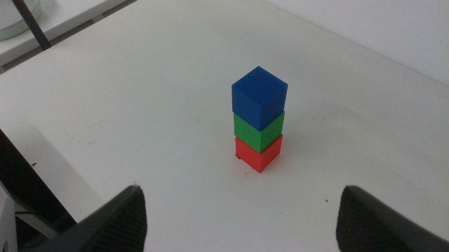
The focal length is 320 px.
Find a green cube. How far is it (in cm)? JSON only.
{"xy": [256, 138], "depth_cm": 42.3}
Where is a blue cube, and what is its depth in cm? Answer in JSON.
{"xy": [259, 89], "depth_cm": 38.2}
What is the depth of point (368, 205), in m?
0.098
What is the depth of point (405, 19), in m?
0.557
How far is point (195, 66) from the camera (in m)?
0.635
